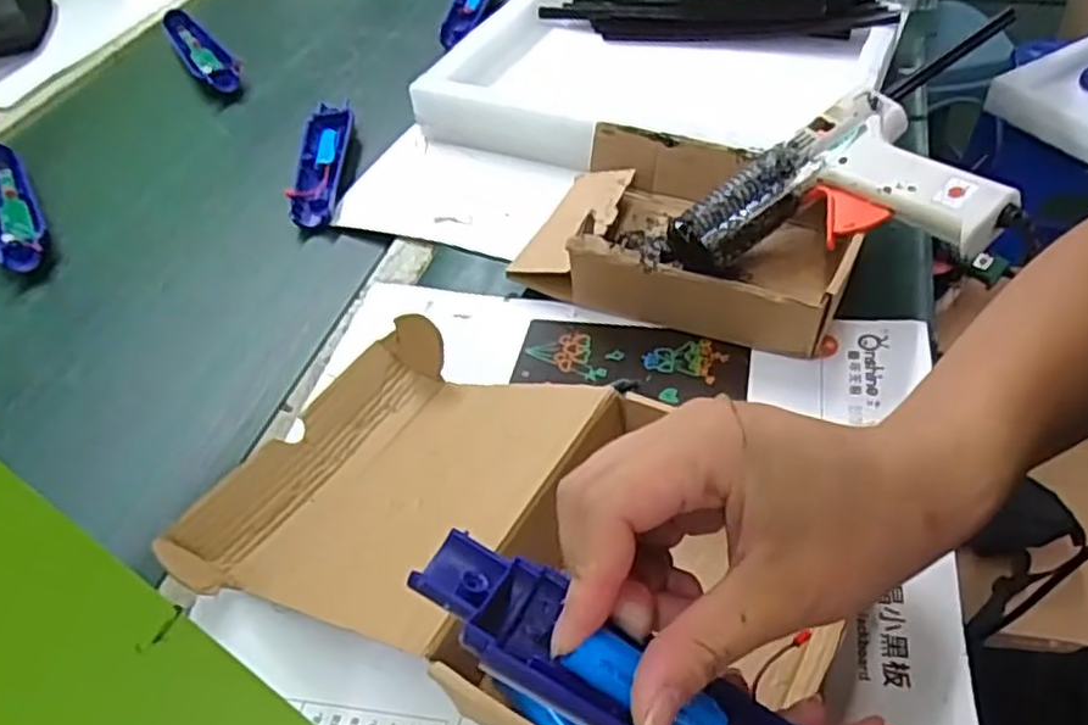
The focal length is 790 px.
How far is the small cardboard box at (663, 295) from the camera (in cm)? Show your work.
Endpoints: (557, 205), (849, 282)
Actual size ≈ 20.7 cm
Size in pixels = √((849 - 557)² + (282 - 205)²) = 302 px
Depth = focal length · actual size / size in pixels = 790 · 20.7 / 302 = 54.1 cm
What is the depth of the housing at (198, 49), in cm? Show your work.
Endpoints: (164, 17), (241, 94)
Actual size ≈ 10.7 cm
Size in pixels = √((241 - 164)² + (94 - 17)²) = 109 px
Depth = focal length · actual size / size in pixels = 790 · 10.7 / 109 = 77.6 cm
